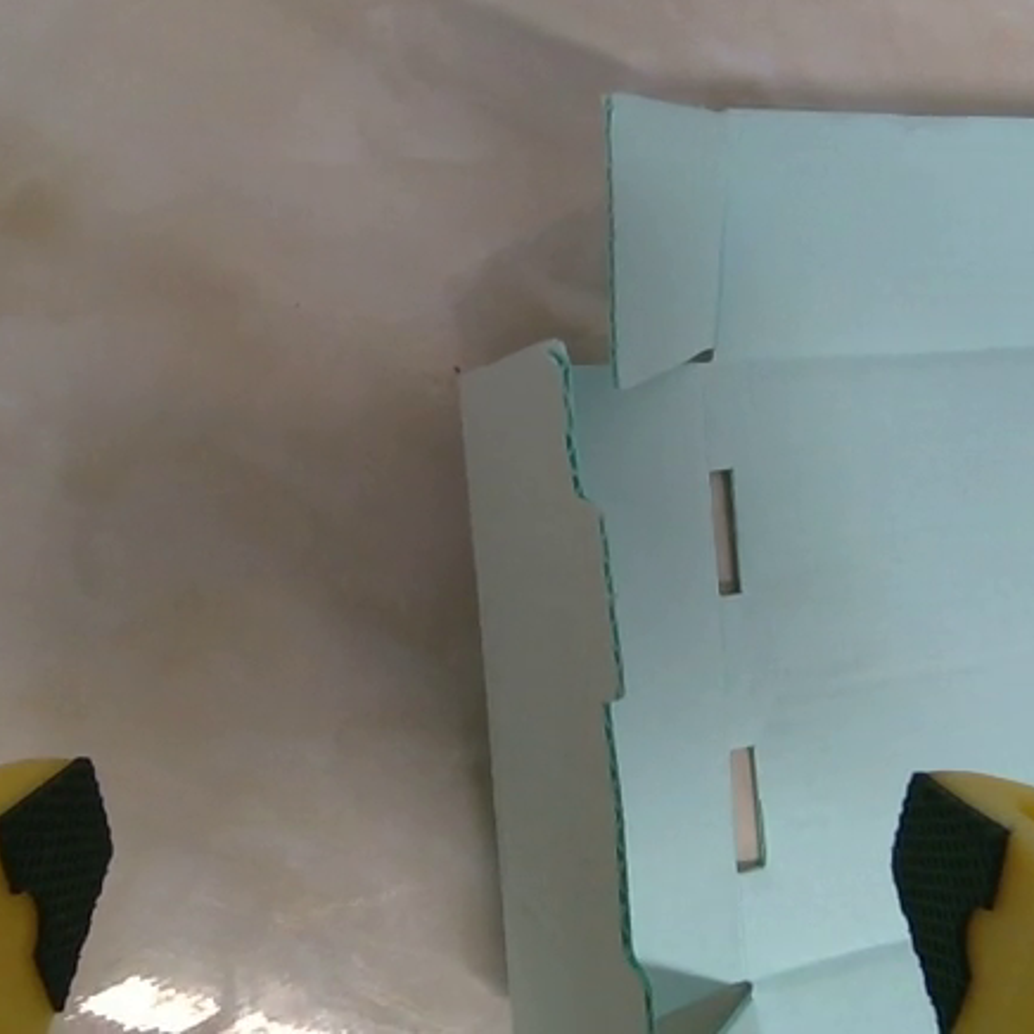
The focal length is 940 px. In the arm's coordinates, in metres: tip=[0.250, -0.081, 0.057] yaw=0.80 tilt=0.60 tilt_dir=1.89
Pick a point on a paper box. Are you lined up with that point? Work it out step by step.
Paper box: pixel (902, 501)
Where the gripper would land if it went straight down: (406, 723)
Gap right in the image ≈ 0.087 m
Gap up in the image ≈ 0.035 m
Image right, in the arm's axes = (cos(yaw), sin(yaw)) = (cos(0.80), sin(0.80)) = (0.697, 0.717)
Image up, in the arm's axes = (-sin(yaw), cos(yaw)) = (-0.717, 0.697)
Move = gap right · image right + gap up · image up = 0.087 · (0.697, 0.717) + 0.035 · (-0.717, 0.697) = (0.036, 0.087) m
New position = tip + move = (0.250, -0.081) + (0.036, 0.087) = (0.286, 0.006) m
Length of the move = √(0.036² + 0.087²) = 0.094 m
Lined up (within 0.02 m)? 0.094 ≥ 0.02, so no
